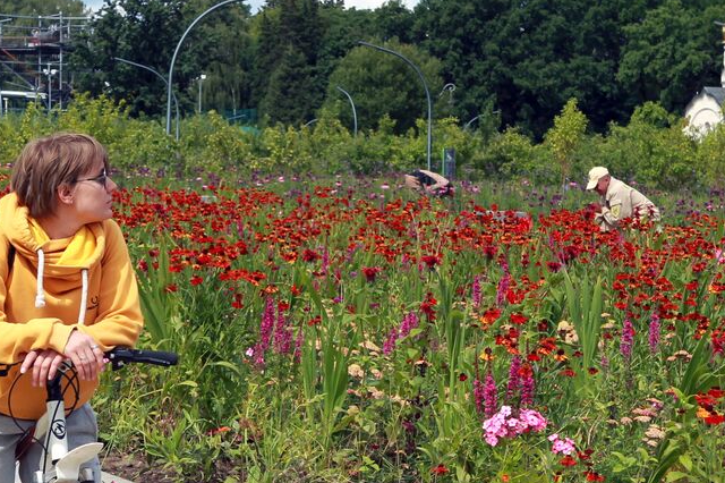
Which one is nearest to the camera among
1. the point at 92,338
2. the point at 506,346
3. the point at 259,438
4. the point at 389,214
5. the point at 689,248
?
the point at 92,338

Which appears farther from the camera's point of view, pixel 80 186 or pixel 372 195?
pixel 372 195

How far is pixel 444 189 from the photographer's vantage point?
20.9 meters

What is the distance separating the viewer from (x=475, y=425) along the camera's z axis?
18.0 ft

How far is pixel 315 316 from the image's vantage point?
7.28 m

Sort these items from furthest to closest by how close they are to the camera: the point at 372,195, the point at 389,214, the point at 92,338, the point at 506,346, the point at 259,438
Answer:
1. the point at 372,195
2. the point at 389,214
3. the point at 259,438
4. the point at 506,346
5. the point at 92,338

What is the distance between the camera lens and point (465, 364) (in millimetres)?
5971

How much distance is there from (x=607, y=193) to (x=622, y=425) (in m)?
8.82

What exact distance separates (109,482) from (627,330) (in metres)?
1.94

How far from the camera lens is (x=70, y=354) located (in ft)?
13.9

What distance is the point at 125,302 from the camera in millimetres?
4565

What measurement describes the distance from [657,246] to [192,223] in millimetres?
2478

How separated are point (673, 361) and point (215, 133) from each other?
1336 inches

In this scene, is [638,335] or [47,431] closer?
[47,431]

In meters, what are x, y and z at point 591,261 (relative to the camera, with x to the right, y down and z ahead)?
(1.07, 0.09, 8.24)

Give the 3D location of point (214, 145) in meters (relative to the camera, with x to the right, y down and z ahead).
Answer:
(-3.32, -2.15, 39.26)

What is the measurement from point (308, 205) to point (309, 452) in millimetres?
6572

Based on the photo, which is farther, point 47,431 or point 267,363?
point 267,363

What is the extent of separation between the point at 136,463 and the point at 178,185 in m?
16.3

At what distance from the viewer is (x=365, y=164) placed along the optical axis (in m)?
39.6

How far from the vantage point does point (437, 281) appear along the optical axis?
24.7 feet

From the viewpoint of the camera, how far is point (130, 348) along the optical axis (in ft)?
15.0

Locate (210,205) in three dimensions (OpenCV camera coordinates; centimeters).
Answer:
(-90, -21, 1029)
